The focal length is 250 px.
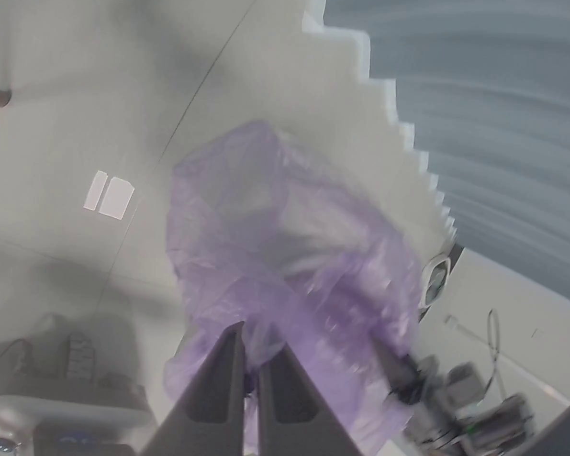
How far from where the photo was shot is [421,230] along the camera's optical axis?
1217mm

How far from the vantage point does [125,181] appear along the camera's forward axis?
15.39 inches

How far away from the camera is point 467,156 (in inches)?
27.59

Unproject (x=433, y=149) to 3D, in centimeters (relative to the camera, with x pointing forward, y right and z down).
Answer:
(80.8, 54.1, -26.5)

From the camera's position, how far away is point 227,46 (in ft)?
1.28

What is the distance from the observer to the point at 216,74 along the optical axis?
402 mm

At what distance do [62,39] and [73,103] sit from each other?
0.11 meters

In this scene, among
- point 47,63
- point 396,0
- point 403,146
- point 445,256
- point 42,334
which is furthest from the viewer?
point 445,256

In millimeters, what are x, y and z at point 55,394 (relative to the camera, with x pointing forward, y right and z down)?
(284, -388, 319)

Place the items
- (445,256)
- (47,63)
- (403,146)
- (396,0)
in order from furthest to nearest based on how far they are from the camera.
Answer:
(445,256), (403,146), (396,0), (47,63)

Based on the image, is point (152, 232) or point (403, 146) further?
point (403, 146)

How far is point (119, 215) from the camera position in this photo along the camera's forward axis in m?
0.41

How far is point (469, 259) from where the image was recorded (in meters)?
1.83

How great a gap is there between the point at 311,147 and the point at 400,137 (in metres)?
0.41

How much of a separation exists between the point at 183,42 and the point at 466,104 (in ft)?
2.22

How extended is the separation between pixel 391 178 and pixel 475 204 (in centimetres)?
51.8

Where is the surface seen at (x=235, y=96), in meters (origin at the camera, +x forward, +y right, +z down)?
(0.443, -0.094, -0.260)

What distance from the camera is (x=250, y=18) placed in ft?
1.28

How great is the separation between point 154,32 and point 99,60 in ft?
0.35

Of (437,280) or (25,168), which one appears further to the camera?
(437,280)

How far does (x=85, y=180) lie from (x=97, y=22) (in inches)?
10.95

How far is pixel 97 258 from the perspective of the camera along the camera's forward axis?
0.42 m

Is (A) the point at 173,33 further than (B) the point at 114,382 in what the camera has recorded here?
No
